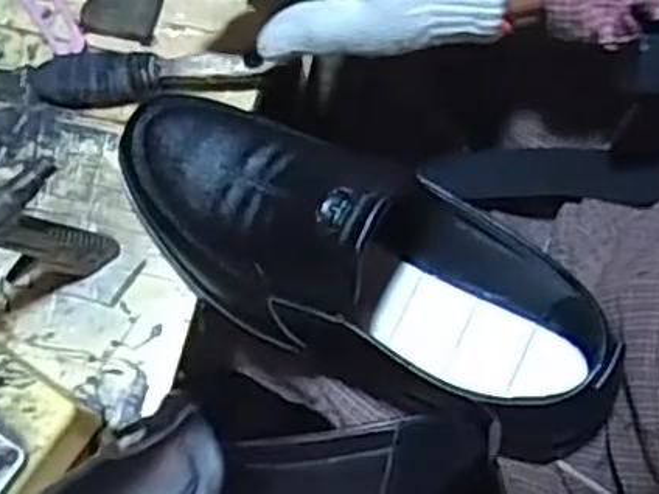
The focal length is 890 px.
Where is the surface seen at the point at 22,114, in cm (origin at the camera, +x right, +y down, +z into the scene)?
(-18.0, -7.8, 52.2)

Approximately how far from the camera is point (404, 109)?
0.548 meters

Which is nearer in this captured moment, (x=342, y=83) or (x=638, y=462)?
(x=638, y=462)

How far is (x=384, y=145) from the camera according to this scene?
56.2 centimetres

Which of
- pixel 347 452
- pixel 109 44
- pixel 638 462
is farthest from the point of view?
pixel 109 44

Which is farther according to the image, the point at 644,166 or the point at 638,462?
the point at 644,166

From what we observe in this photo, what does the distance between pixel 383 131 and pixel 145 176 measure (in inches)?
6.44

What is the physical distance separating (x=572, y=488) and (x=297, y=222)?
0.197 m

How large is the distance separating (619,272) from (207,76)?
25.2 cm

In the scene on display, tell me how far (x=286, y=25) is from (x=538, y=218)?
0.207 metres

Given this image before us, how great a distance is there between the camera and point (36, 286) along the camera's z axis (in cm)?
48.0

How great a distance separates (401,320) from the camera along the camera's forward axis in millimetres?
474

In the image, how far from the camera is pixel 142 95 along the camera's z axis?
20.18 inches

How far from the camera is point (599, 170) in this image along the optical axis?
513mm

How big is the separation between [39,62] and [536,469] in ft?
1.203

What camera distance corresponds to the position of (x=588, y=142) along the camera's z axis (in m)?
0.522

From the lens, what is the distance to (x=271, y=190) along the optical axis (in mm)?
435

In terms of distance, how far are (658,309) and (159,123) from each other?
0.874 ft

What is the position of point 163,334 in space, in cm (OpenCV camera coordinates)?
(-9.0, 4.8, 48.3)

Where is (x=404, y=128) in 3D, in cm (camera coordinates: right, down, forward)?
(4.7, -7.5, 55.5)

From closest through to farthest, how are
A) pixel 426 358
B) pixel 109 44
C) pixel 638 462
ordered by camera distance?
pixel 638 462 < pixel 426 358 < pixel 109 44

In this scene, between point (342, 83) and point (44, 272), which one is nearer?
point (44, 272)

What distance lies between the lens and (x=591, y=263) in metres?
0.494
